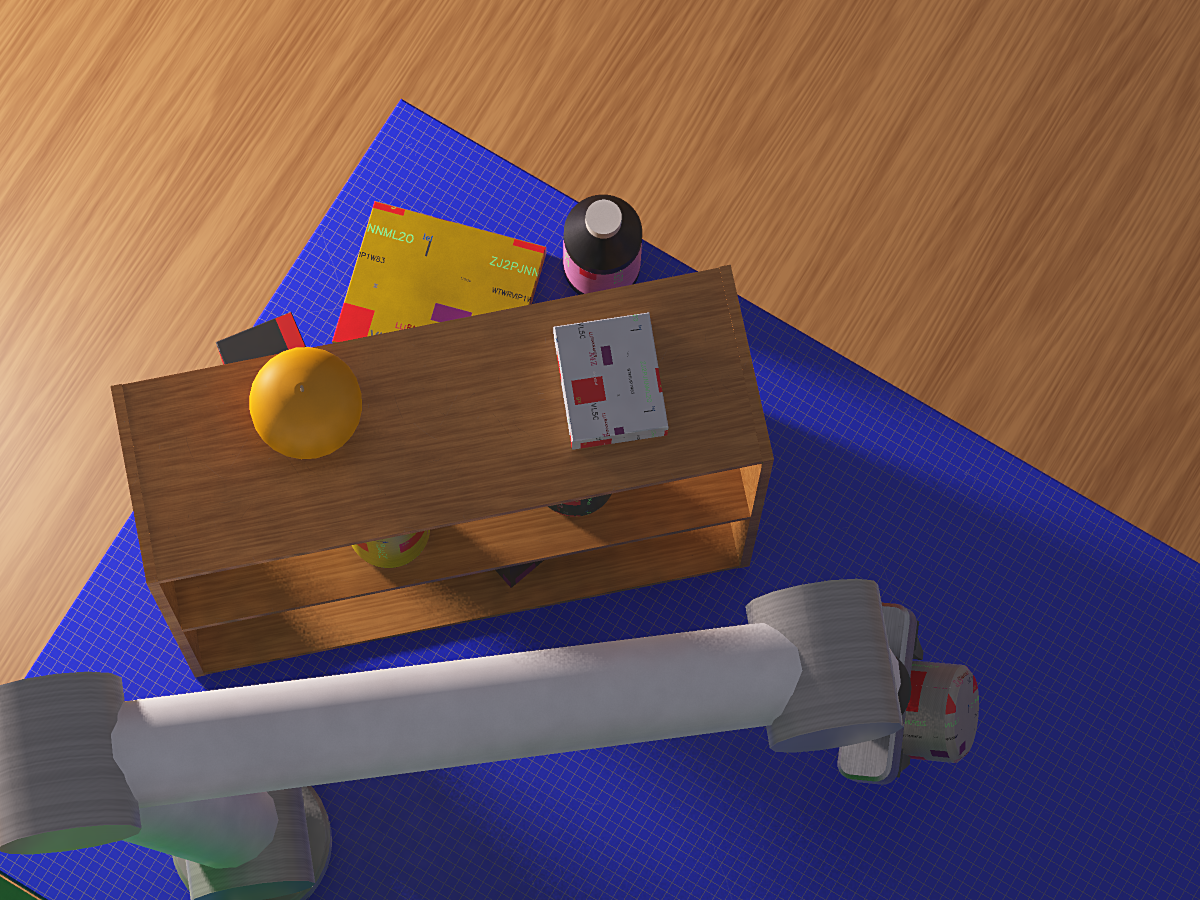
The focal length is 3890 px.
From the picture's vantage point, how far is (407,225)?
3.364 metres

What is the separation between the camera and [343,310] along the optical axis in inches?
131.72

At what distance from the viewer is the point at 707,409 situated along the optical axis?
2.946 meters

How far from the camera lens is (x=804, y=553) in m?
3.322

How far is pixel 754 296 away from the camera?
4.150m

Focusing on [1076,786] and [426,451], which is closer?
[426,451]

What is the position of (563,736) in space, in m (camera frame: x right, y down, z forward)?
(-0.027, 0.208, 2.826)

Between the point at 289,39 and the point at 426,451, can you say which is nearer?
the point at 426,451

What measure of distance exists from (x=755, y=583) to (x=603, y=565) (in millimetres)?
131

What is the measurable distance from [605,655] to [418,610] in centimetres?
48.4

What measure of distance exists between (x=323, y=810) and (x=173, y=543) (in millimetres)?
401

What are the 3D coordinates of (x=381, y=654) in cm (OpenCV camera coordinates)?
(-18.5, 17.3, 329.8)

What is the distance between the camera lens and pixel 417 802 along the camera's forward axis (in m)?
3.269

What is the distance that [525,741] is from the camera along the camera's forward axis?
9.243 ft

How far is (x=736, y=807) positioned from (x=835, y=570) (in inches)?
8.71

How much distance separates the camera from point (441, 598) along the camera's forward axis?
3.301 meters

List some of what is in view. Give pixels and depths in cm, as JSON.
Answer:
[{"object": "bottle", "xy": [602, 244], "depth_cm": 325.7}]
